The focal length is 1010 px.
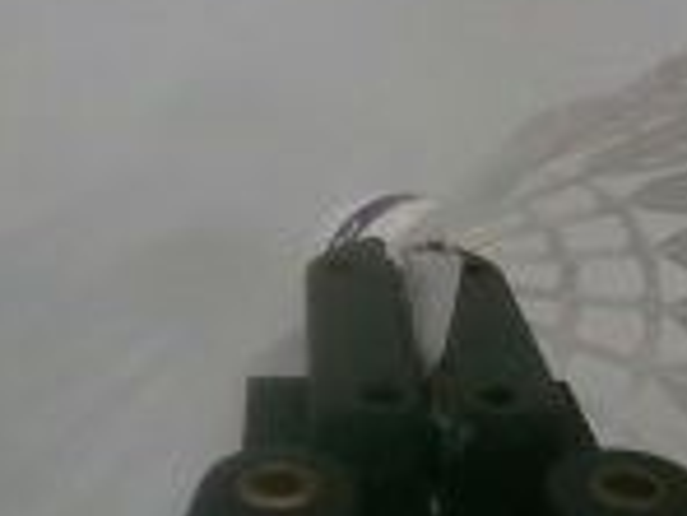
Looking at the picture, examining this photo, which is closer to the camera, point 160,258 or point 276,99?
point 160,258

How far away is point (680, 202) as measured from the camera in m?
0.157

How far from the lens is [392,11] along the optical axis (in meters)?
0.223

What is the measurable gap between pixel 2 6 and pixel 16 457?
0.283ft

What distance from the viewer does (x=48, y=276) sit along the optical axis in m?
0.156

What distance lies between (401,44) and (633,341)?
0.087 meters

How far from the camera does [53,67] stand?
0.179 meters

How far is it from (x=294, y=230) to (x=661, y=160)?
63mm

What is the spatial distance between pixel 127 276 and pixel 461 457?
9.5 centimetres

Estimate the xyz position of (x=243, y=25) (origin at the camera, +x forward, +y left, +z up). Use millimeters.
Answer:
(203, 20, 47)

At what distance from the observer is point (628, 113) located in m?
0.151

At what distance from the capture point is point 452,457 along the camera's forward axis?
7.9 cm

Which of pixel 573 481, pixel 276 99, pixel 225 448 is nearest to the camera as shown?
pixel 573 481

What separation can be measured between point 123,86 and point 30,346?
5.6cm

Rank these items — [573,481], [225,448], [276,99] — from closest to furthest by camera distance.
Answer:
[573,481] → [225,448] → [276,99]

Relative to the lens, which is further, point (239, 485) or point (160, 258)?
point (160, 258)

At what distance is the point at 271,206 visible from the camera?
0.181 m

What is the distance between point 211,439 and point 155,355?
1.6cm

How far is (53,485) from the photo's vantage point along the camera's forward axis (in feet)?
0.458

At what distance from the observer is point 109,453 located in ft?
0.477

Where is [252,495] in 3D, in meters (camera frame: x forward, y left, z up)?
(0.073, 0.007, -0.017)

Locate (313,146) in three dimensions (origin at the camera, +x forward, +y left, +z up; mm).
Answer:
(193, 6, 21)

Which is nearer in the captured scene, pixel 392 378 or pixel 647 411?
pixel 392 378
